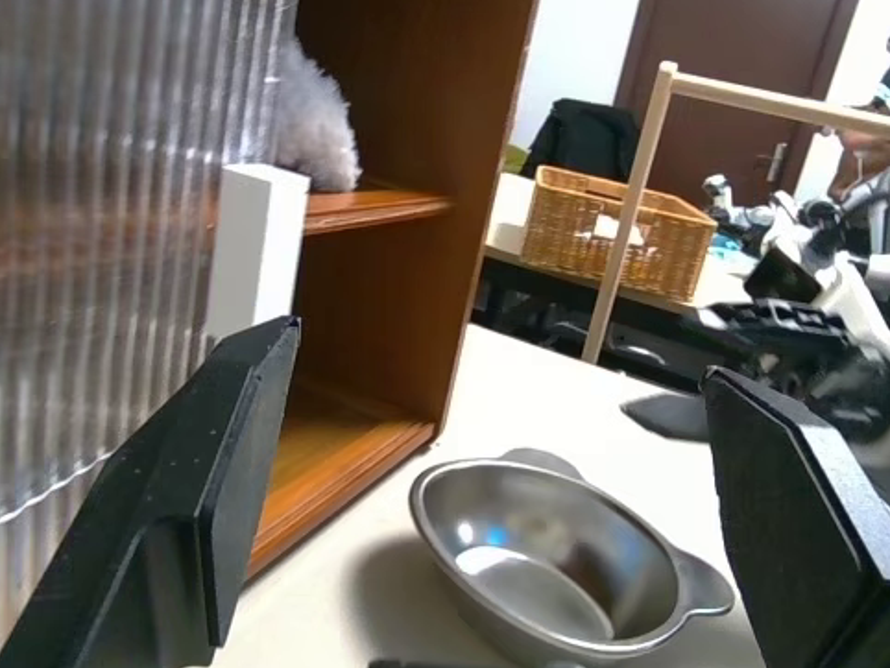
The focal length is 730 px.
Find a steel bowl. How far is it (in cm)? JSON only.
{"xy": [554, 569], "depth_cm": 39.6}
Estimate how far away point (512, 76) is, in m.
0.405
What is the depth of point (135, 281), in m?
0.210
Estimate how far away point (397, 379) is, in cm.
49.4
